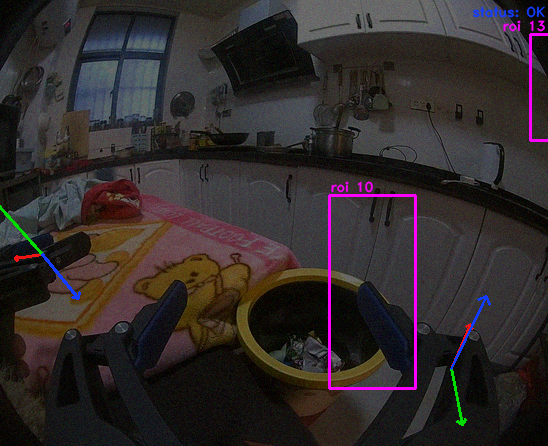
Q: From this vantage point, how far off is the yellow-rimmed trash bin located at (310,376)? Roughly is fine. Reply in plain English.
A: It's about 8 inches away.
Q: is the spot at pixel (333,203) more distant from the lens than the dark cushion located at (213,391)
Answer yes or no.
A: yes
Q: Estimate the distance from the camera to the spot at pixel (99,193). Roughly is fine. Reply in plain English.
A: Approximately 18 inches.
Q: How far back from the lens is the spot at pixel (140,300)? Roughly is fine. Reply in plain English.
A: I'd say 9 inches.
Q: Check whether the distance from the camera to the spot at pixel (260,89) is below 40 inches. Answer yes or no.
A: no
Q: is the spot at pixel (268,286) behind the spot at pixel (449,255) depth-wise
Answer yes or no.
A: no
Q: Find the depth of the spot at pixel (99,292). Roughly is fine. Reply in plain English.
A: The spot at pixel (99,292) sits about 9 inches away.
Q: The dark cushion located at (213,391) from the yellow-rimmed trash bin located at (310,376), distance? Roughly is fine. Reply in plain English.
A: Just about 5 inches.
